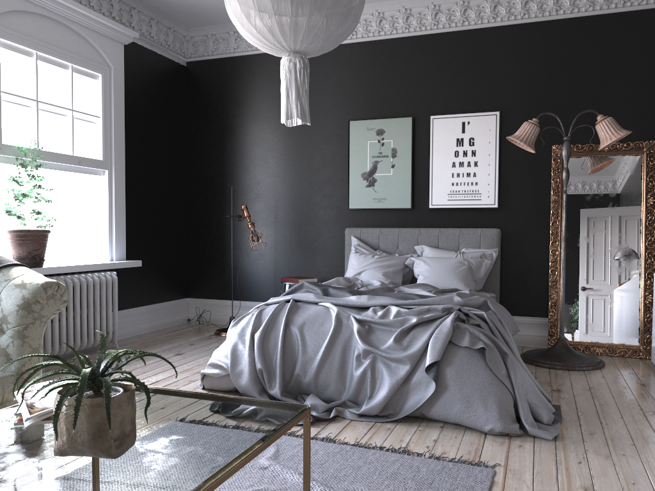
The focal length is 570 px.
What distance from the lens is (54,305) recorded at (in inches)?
139

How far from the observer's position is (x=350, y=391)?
12.9 feet

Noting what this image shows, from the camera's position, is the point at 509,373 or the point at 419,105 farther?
the point at 419,105

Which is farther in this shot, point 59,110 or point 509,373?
point 59,110

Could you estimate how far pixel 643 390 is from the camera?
4520 mm

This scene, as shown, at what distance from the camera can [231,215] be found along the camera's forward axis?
270 inches

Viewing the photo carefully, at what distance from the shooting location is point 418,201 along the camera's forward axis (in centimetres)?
662

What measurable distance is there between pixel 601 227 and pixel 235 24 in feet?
14.6

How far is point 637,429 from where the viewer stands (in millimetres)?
3625

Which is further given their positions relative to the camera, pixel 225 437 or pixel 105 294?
pixel 105 294

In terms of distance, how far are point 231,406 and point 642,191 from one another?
16.9 feet

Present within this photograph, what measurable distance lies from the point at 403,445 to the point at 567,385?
2015 millimetres

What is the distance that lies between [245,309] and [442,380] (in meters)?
4.17

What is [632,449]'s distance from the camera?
3300 mm

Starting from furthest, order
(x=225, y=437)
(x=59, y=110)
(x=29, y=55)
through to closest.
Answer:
1. (x=59, y=110)
2. (x=29, y=55)
3. (x=225, y=437)

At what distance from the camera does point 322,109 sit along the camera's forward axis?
699 centimetres

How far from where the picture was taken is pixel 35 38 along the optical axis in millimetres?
5251

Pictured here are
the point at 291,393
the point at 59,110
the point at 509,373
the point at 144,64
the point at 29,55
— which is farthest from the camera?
the point at 144,64

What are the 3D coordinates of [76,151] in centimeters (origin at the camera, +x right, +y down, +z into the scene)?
(-255, -107, 576)

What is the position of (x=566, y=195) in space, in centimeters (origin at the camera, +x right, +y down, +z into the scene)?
(229, -59, 544)

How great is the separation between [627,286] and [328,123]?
3798 mm

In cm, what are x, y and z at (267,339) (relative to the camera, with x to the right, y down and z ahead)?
(-45, 61, 423)

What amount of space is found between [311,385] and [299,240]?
11.0 feet
